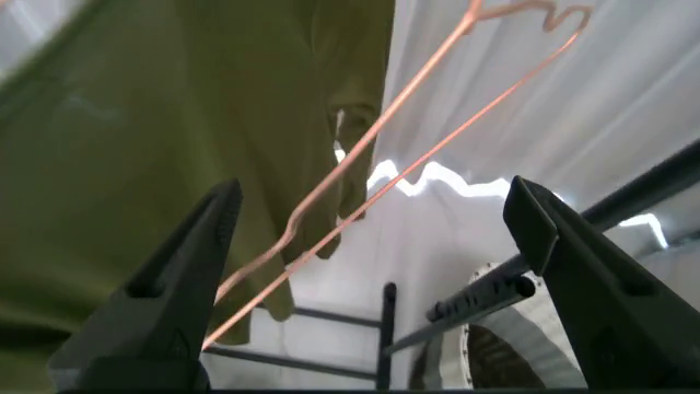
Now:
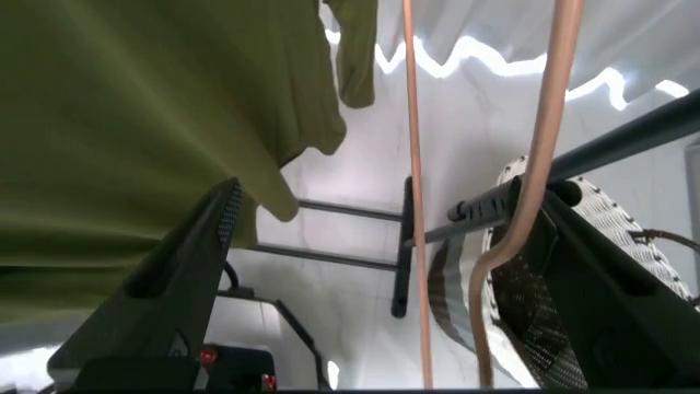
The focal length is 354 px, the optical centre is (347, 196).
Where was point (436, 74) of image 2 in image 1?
[409, 193]
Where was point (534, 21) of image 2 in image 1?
[486, 153]
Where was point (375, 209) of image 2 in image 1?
[357, 316]
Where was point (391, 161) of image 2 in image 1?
[370, 269]
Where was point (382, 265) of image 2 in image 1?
[361, 374]
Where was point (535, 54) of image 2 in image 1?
[491, 178]
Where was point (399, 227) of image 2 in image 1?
[378, 333]
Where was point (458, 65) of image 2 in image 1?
[428, 185]
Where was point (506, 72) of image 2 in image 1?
[468, 193]
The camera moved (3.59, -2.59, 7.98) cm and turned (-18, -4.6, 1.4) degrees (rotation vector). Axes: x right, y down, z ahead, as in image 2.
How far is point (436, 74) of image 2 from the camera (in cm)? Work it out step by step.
Match in image 1: (409, 193)
Lens distortion: small
Corrected for the turn = (409, 193) rotated by (18, 4.6, -1.4) degrees = (442, 74)
Shift in x = 442 - 436 = 6 px, too small to triangulate
Depth ≈ 117.9 cm
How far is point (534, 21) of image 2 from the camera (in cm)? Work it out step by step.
Match in image 1: (486, 153)
Lens distortion: small
Corrected for the turn = (486, 153) rotated by (18, 4.6, -1.4) degrees = (533, 23)
Shift in y = 23 - 21 = 2 px, too small to triangulate
Depth ≈ 99.9 cm
